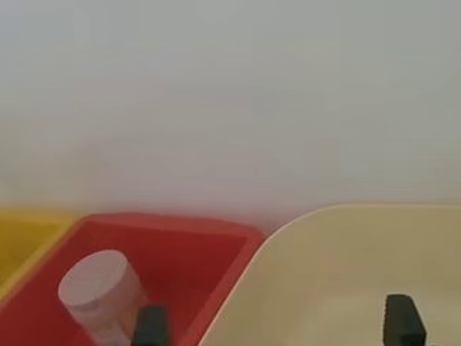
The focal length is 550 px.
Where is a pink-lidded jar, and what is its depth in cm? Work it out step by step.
Position in the image: (103, 294)
Opposite edges: (81, 324), (137, 277)
Size in pixels = √((137 − 81)² + (324 − 277)²) = 73 px
Physical size ≈ 4.7 cm
Distance = focal length × physical size / size in pixels = 550 × 4.7 / 73 = 35.4 cm
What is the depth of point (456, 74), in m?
0.270
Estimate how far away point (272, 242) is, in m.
0.346
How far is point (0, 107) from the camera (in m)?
0.447
